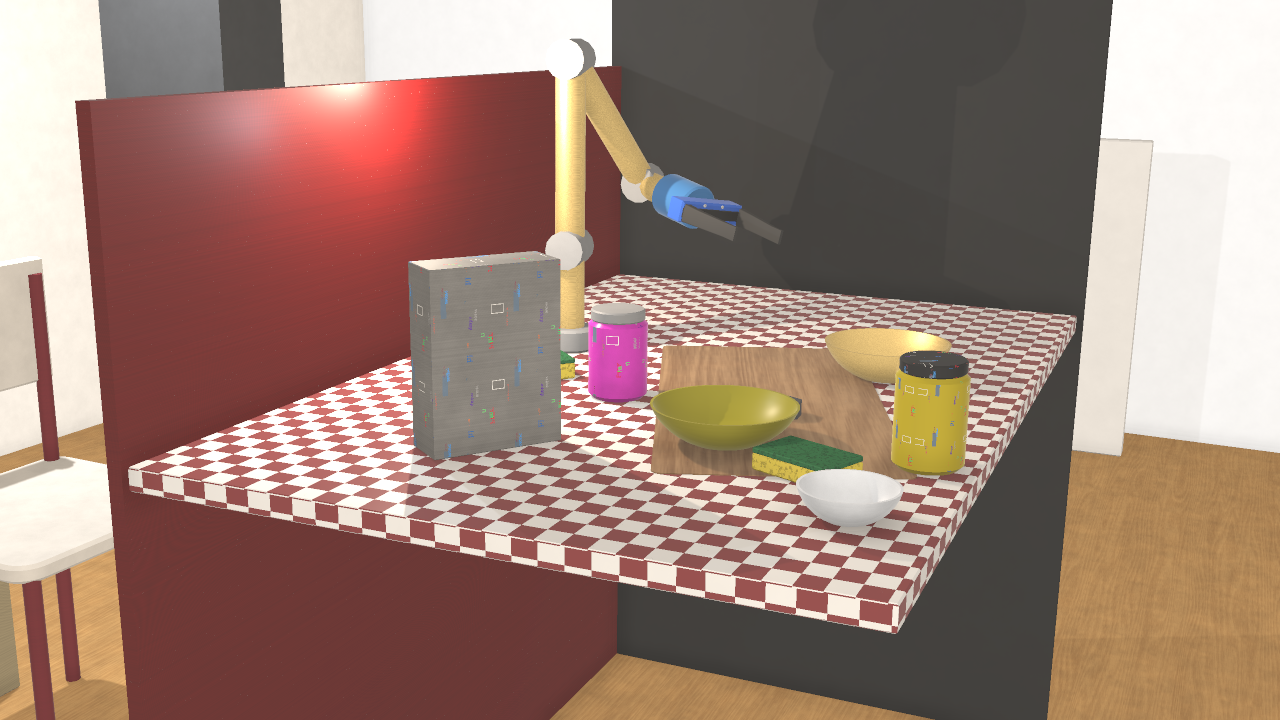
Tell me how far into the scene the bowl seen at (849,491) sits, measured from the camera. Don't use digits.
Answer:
One hundred forty-one centimetres.
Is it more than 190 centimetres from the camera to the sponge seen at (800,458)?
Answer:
No.
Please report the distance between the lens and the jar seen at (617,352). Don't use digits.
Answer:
One hundred seventy-six centimetres.
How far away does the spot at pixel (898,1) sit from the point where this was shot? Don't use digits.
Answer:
Two hundred thirty-five centimetres.
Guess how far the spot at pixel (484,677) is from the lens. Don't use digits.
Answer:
Two hundred thirty-four centimetres.
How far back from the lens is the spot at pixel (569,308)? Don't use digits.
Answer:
Two hundred four centimetres.
